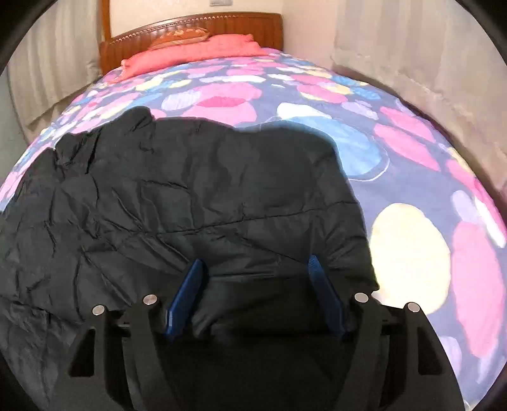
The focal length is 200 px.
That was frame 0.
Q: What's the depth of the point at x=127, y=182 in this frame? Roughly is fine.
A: approx. 13 cm
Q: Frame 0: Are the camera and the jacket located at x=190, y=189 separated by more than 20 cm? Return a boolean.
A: false
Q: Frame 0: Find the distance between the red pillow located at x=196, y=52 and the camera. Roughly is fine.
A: approx. 75 cm
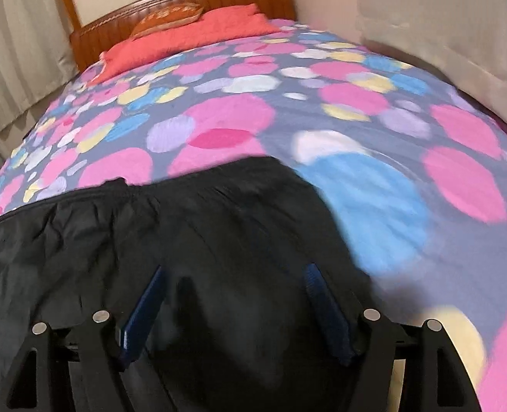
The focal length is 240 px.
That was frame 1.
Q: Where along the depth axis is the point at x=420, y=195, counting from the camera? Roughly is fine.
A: approx. 20 cm
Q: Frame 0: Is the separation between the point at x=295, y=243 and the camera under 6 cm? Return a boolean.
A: false
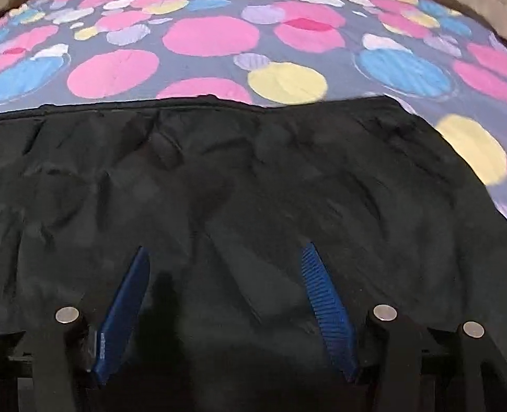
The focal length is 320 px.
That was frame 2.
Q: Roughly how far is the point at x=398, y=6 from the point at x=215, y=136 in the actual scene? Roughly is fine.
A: approx. 71 cm
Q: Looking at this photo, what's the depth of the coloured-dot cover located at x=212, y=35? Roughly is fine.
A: approx. 44 cm
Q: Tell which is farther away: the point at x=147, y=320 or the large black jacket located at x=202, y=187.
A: the large black jacket located at x=202, y=187
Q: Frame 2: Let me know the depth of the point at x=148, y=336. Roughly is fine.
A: approx. 14 cm
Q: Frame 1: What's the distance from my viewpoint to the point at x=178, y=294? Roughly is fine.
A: approx. 14 cm
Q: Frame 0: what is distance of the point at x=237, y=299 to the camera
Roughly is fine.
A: approx. 9 cm
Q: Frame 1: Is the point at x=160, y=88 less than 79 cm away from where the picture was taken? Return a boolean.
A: true
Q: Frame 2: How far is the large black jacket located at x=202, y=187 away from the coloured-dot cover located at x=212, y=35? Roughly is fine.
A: approx. 36 cm
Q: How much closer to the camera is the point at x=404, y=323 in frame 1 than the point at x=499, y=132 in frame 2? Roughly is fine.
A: 18 cm
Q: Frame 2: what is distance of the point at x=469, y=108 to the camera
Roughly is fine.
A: approx. 34 cm
